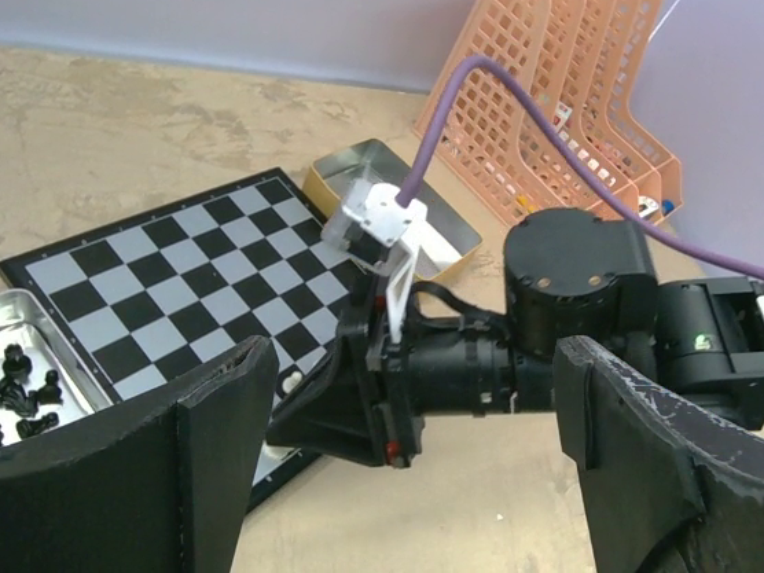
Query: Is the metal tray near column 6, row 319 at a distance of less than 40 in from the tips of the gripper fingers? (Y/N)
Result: Y.
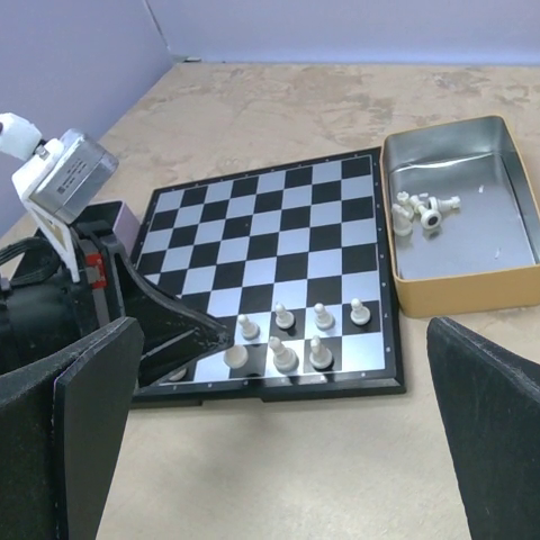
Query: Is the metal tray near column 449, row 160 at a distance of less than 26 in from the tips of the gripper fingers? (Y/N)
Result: Y.
